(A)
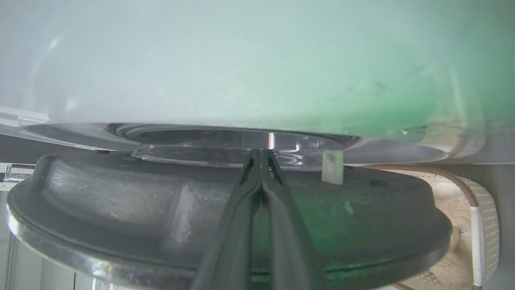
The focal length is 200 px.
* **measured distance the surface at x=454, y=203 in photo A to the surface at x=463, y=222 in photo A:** 0.038 meters
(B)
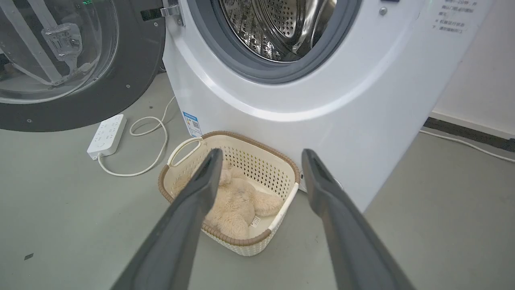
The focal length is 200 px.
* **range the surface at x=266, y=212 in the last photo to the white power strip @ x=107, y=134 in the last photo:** 0.721 meters
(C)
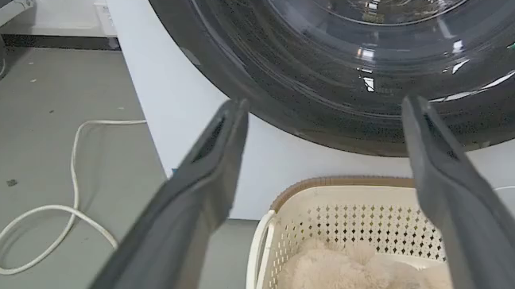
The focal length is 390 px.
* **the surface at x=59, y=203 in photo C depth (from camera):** 0.789 meters
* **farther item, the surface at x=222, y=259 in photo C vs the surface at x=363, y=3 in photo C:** The surface at x=222, y=259 in photo C
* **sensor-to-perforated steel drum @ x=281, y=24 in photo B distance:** 0.672 meters
